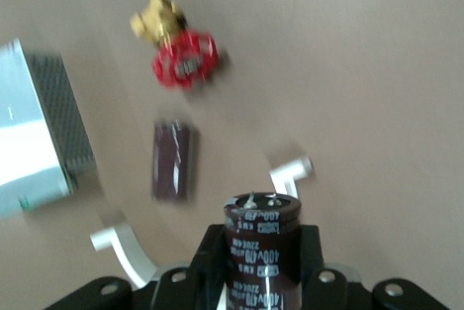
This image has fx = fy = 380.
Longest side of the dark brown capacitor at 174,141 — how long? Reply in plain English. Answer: I'd put the dark brown capacitor at 174,141 at 64 mm.
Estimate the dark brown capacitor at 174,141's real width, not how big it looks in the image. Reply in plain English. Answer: My estimate is 31 mm.
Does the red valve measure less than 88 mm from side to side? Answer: Yes
